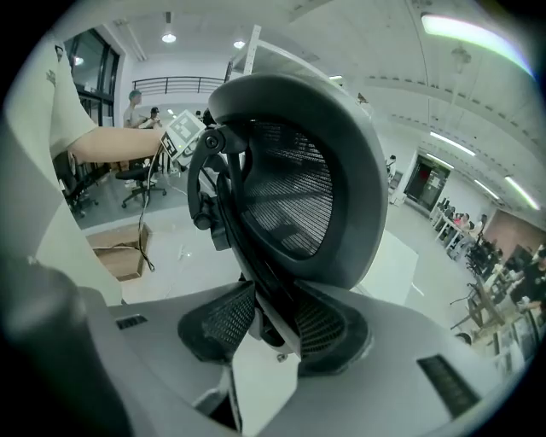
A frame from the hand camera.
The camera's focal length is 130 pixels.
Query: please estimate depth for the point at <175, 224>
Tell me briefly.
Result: Seen from the camera, the point at <175, 224> lies at a depth of 1522 millimetres.
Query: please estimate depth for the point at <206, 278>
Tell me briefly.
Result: Seen from the camera, the point at <206, 278> lies at a depth of 1031 millimetres.
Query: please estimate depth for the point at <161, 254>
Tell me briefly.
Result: Seen from the camera, the point at <161, 254> lies at a depth of 1133 millimetres.
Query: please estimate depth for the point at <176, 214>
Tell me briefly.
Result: Seen from the camera, the point at <176, 214> lies at a depth of 1527 millimetres.
